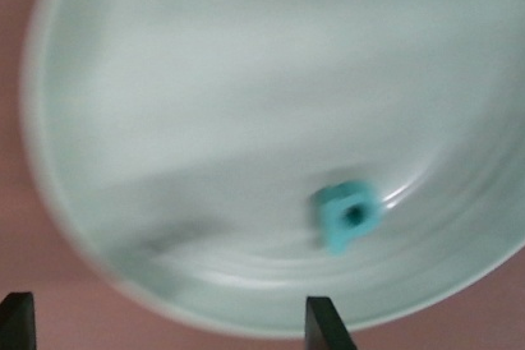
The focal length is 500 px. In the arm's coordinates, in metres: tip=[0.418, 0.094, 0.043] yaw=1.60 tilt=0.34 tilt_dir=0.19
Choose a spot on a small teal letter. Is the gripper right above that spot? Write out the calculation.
Small teal letter: at (345, 215)
Going straight down, the gripper lands at: (172, 231)
Error right in the image ≈ 0.073 m
Error up in the image ≈ 0.001 m
Image right, in the arm's axes = (cos(yaw), sin(yaw)) = (cos(1.60), sin(1.60)) = (-0.029, 1.000)
Image up, in the arm's axes = (-sin(yaw), cos(yaw)) = (-1.000, -0.029)
Move = error right · image right + error up · image up = 0.073 · (-0.029, 1.000) + 0.001 · (-1.000, -0.029) = (-0.003, 0.073) m
Goal = tip + move = (0.418, 0.094) + (-0.003, 0.073) = (0.415, 0.167) m
Length of the move = √((-0.003)² + 0.073²) = 0.073 m
Lined up (within 0.02 m)? 0.073 ≥ 0.02, so no
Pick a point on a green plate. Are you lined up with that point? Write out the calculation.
Green plate: at (307, 51)
Going straight down, the gripper lands at: (172, 231)
Error right in the image ≈ 0.051 m
Error up in the image ≈ 0.073 m
Image right, in the arm's axes = (cos(yaw), sin(yaw)) = (cos(1.60), sin(1.60)) = (-0.029, 1.000)
Image up, in the arm's axes = (-sin(yaw), cos(yaw)) = (-1.000, -0.029)
Move = error right · image right + error up · image up = 0.051 · (-0.029, 1.000) + 0.073 · (-1.000, -0.029) = (-0.074, 0.049) m
Goal = tip + move = (0.418, 0.094) + (-0.074, 0.049) = (0.344, 0.143) m
Length of the move = √((-0.074)² + 0.049²) = 0.089 m
Lined up (within 0.02 m)? 0.089 ≥ 0.02, so no
